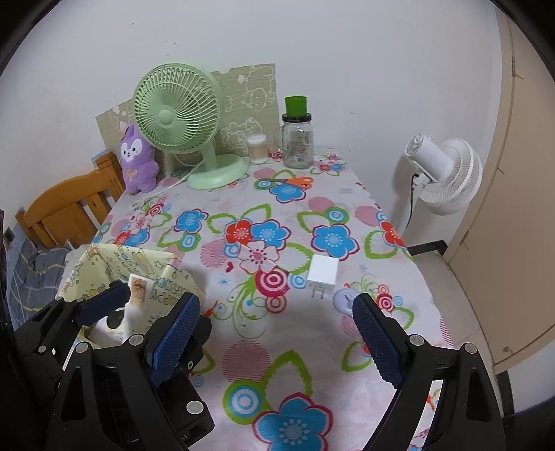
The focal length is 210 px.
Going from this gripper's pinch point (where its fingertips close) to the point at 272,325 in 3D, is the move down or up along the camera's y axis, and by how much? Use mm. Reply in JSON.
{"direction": "down", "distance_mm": 74}

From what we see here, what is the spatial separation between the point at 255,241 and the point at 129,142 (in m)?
0.498

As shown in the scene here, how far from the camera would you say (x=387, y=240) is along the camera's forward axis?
335mm

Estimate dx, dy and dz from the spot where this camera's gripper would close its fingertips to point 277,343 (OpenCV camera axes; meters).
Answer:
(0.001, 0.092, 0.107)

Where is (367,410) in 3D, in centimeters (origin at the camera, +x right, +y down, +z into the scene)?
(10.1, 19.1, 16.1)

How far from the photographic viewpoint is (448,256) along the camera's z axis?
1.041m

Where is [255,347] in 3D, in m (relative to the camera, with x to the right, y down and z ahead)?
(-0.025, 0.134, 0.234)

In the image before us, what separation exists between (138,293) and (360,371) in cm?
27.6

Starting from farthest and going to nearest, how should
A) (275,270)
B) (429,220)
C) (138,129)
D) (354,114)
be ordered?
(429,220) → (354,114) → (138,129) → (275,270)

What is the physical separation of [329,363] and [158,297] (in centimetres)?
20.2

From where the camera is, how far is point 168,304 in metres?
0.203

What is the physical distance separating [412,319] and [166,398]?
11.41 inches

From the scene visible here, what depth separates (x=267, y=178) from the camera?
50.8 centimetres

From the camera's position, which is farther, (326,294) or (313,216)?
(313,216)

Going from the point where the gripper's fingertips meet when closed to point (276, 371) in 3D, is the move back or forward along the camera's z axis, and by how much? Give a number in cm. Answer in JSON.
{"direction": "forward", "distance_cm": 8.2}

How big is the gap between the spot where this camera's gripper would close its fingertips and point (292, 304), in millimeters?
154

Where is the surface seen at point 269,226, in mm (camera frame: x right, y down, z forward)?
(-11, -20, 385)

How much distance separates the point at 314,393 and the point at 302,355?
5.0cm

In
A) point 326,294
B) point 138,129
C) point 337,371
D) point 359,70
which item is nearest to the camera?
point 337,371

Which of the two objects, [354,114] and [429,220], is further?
[429,220]

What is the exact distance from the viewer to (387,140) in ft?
2.034

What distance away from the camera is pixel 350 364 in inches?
8.13

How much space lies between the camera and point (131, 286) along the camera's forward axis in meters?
0.213

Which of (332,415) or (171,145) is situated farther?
(171,145)

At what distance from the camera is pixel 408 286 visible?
0.267 m

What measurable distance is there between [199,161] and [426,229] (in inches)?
46.58

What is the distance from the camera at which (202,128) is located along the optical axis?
0.371m
